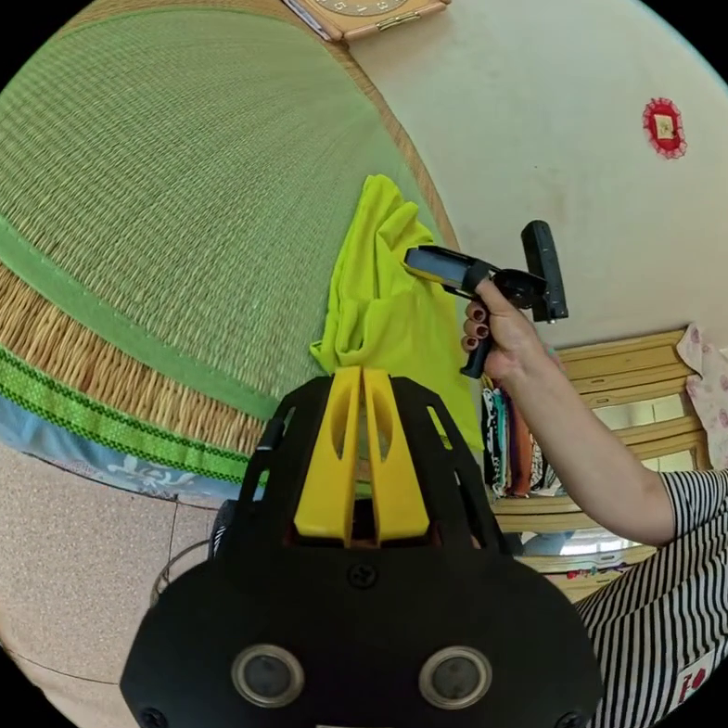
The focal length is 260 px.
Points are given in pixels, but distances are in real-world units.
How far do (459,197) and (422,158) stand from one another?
22.1 centimetres

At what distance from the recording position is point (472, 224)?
983 mm

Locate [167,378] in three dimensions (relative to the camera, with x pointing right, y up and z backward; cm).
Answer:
(-9.1, -0.6, -10.1)

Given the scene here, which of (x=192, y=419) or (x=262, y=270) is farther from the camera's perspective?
(x=262, y=270)

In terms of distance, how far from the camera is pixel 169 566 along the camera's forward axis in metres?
0.416

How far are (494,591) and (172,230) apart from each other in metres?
0.193

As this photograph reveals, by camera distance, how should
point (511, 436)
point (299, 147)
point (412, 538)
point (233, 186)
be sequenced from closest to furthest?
point (412, 538) → point (233, 186) → point (299, 147) → point (511, 436)

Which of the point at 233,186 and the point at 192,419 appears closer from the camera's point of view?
the point at 192,419

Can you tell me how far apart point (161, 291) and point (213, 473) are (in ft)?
0.306

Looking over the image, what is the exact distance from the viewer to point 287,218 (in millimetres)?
189

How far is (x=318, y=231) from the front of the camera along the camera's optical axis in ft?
0.729

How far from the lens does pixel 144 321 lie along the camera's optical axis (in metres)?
0.093

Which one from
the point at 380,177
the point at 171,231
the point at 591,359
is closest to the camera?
the point at 171,231

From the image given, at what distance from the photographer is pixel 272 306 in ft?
0.525

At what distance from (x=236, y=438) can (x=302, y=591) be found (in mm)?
99

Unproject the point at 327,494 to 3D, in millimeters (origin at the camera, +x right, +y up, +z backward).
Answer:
(-10, -37, -67)

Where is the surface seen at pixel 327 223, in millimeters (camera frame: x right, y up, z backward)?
(-36, 140, -239)

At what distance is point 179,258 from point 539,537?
1974mm

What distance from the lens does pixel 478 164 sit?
0.742 m

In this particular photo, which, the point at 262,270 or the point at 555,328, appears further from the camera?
the point at 555,328

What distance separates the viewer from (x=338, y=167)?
0.283m

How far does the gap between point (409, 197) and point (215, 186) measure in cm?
52.7

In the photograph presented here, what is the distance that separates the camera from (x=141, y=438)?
0.277 ft
